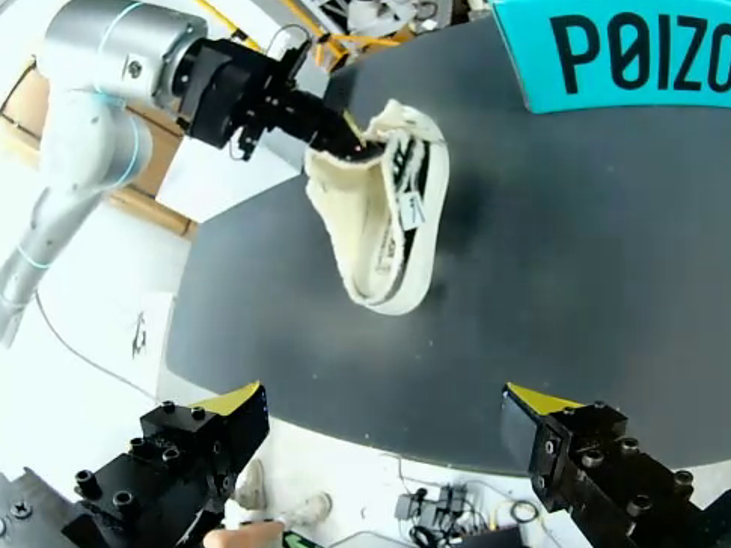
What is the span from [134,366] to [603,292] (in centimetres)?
161.2

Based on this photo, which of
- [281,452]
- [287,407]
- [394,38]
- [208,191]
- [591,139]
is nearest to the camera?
[591,139]

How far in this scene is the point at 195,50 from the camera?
193 millimetres

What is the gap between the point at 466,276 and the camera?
29.4 cm

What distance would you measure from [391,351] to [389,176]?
0.170 meters

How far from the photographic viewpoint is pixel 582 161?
255 millimetres

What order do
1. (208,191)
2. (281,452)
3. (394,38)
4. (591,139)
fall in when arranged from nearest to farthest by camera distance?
(591,139) < (208,191) < (281,452) < (394,38)

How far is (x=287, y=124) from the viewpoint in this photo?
0.267 metres

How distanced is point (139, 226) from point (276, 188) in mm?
1133

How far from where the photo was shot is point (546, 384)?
21.9 centimetres

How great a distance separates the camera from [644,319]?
0.603 feet

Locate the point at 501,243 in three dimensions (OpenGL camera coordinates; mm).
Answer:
(128, 30, -284)

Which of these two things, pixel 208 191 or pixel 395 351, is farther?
pixel 208 191

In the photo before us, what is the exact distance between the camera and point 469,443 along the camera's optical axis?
23.8cm

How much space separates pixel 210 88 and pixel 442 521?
104.5 cm

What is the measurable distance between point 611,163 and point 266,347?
480 millimetres

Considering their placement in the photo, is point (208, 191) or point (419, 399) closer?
point (419, 399)

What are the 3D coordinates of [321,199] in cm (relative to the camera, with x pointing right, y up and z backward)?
(-4.4, 7.4, -31.1)

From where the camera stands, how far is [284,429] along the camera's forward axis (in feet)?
4.199

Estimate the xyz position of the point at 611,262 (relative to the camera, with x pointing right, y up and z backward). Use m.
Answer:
(0.210, 0.011, -0.215)

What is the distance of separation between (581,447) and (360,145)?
29.1 centimetres

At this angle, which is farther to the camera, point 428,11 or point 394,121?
point 428,11

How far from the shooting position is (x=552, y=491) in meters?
0.060
